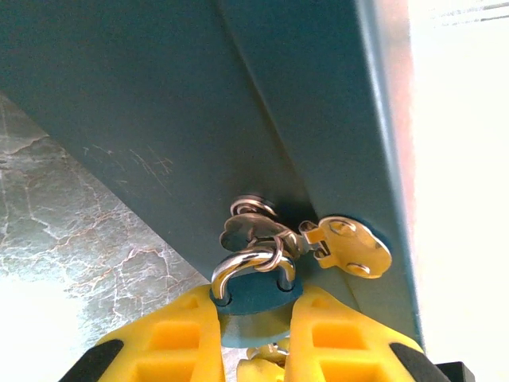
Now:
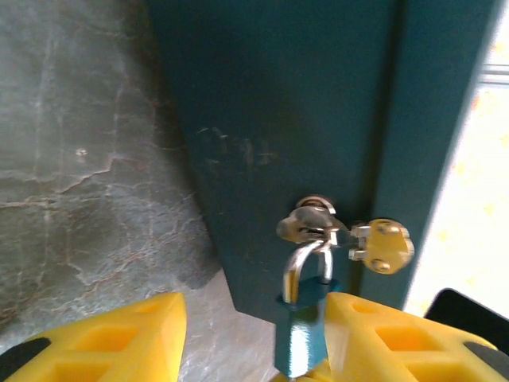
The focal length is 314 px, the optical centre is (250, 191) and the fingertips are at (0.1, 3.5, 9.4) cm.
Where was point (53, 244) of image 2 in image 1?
[12, 200]
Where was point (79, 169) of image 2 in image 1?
[28, 132]
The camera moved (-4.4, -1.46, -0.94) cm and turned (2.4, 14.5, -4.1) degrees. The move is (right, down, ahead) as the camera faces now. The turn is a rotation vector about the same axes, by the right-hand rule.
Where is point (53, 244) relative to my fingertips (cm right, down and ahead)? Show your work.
Same point in image 1: (12, 200)
Lens distortion: small
Without the rotation = (12, 200) rotated by (-2.4, -14.5, 4.1) degrees = (-148, 192)
Disparity in x = -148 - 53 = -201 px
Pixels from centre = -148 - 250 = -398 px
Depth = (focal length * move right - pixels from centre * move ahead) / disparity = (314 * (-4.4) - (-398) * (-0.94)) / (-201) = (-1381.6 - 374.12) / (-201) = -1755.72 / (-201) = 8.7 cm
Right of the camera = (x - centre x) * depth / focal length = (53 - 250) * 8.7 / 314 = -5.5 cm
Down from the camera = (y - centre y) * depth / focal length = (244 - 191) * 8.7 / 314 = 1.5 cm
Offset = (right, down, depth) - fingertips = (-5.5, 1.5, 8.7) - (0.1, 3.5, 9.4) = (-5.6, -2.0, -0.7) cm
Between the fingers? no
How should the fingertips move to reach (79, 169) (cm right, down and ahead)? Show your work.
Same point in image 1: (28, 132)
Lens distortion: small
Without the rotation = (28, 132) rotated by (-2.4, -14.5, 4.1) degrees = (-111, 109)
Disparity in x = -111 - 79 = -190 px
Pixels from centre = -111 - 250 = -361 px
Depth = (focal length * move right - pixels from centre * move ahead) / disparity = (314 * (-4.4) - (-361) * (-0.94)) / (-190) = (-1381.6 - 339.34) / (-190) = -1720.94 / (-190) = 9.1 cm
Right of the camera = (x - centre x) * depth / focal length = (79 - 250) * 9.1 / 314 = -5.0 cm
Down from the camera = (y - centre y) * depth / focal length = (169 - 191) * 9.1 / 314 = -0.6 cm
Offset = (right, down, depth) - fingertips = (-5.0, -0.6, 9.1) - (0.1, 3.5, 9.4) = (-5.1, -4.1, -0.3) cm
Between the fingers? no
